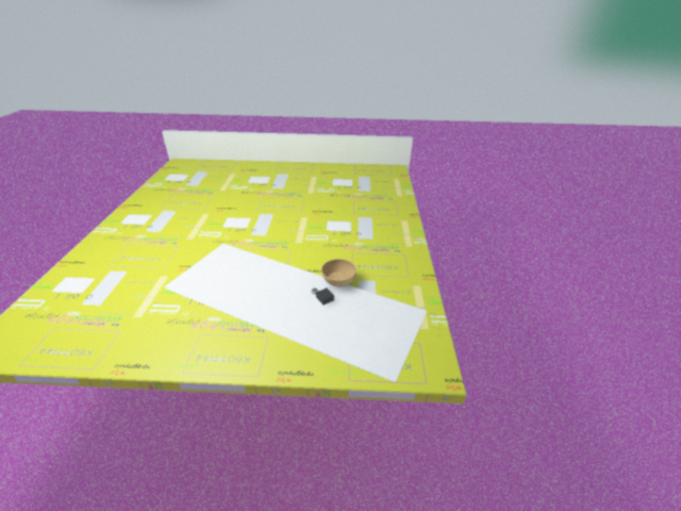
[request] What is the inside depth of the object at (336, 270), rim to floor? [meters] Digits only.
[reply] 0.030
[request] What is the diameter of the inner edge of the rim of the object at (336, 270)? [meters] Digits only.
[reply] 0.080
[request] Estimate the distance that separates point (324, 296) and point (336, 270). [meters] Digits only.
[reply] 0.109
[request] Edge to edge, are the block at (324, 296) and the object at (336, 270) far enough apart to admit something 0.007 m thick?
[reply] yes
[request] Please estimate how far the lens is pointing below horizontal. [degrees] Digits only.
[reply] 36
